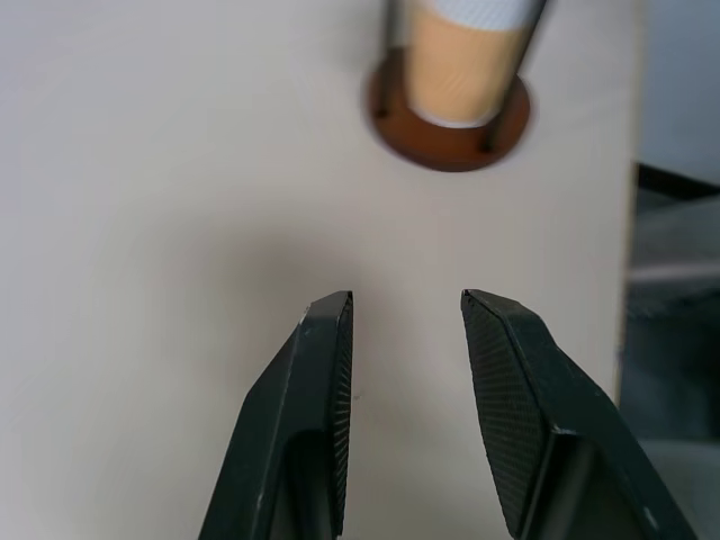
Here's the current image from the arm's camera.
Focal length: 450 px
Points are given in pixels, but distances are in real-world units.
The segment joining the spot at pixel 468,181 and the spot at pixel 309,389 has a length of 8.6 in.
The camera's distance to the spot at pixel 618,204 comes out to 10.3 in.
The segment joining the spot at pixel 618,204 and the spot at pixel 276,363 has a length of 10.1 in.
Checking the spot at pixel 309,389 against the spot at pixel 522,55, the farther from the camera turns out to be the spot at pixel 522,55.
